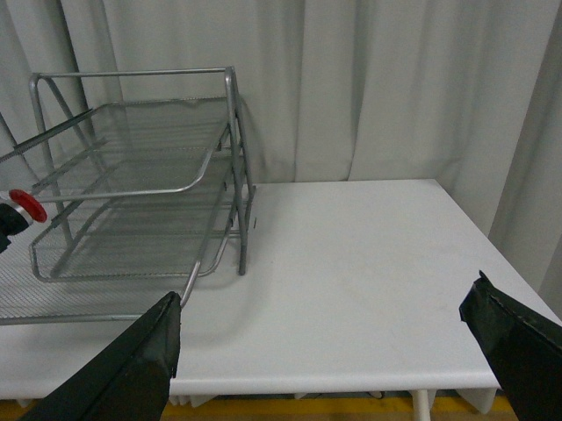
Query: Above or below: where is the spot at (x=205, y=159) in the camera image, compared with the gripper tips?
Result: In the camera image, the spot at (x=205, y=159) is above the gripper tips.
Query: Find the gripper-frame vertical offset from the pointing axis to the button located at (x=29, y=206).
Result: Go 8.9 centimeters down.
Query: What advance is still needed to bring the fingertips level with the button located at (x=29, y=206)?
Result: Something like 21.4 centimeters.
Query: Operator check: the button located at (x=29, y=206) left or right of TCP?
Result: Left, that's it.
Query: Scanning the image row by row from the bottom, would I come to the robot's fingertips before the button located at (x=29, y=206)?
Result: Yes.
